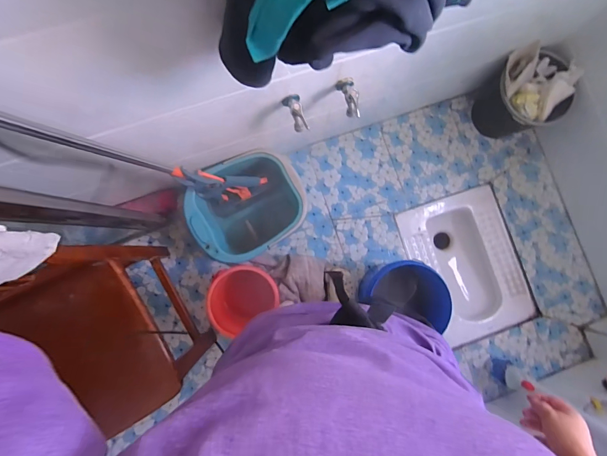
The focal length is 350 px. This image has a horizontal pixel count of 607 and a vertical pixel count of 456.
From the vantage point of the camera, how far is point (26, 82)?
501 millimetres

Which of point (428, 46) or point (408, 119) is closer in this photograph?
point (428, 46)

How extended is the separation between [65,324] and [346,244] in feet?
2.849

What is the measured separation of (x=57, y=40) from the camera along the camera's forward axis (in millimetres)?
458

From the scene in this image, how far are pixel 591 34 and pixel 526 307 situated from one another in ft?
3.164

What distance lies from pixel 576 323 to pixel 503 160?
67.5 centimetres

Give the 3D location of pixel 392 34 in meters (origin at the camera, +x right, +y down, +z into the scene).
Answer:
(0.087, -0.188, 0.318)

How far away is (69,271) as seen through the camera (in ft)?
2.829

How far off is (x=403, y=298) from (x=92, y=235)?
116.8 centimetres

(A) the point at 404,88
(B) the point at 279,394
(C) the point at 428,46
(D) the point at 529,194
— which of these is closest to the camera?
(B) the point at 279,394

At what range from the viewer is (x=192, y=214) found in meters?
1.134

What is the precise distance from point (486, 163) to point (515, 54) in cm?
43.2

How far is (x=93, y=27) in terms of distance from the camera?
0.464 meters

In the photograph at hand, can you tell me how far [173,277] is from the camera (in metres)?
1.310

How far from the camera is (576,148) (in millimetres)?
1221

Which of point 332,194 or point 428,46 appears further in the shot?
point 332,194

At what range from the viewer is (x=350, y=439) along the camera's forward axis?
0.654ft

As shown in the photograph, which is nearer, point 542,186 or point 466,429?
point 466,429

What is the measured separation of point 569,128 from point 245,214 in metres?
1.224

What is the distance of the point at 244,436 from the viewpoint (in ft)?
0.624

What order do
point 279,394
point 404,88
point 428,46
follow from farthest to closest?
1. point 404,88
2. point 428,46
3. point 279,394

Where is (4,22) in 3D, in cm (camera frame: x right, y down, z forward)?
(-33.0, -22.8, 39.1)

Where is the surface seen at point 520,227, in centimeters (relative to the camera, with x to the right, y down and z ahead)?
(86.0, -0.4, 131.9)
